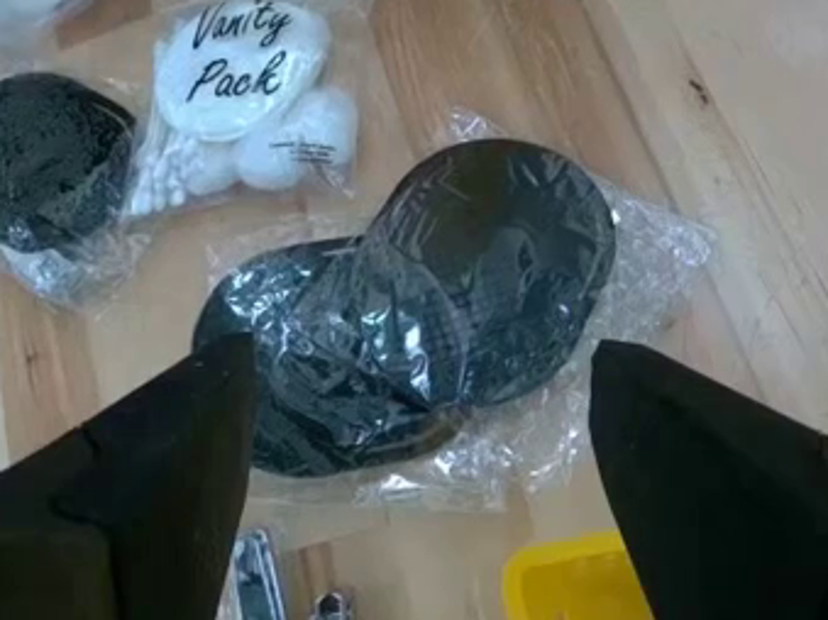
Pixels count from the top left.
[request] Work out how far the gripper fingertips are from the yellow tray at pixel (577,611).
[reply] 15.8 centimeters, roughly.
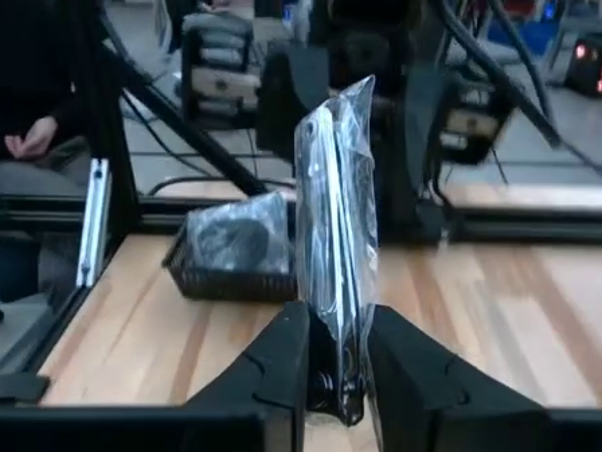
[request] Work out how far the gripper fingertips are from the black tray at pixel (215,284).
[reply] 35.7 centimeters, roughly.
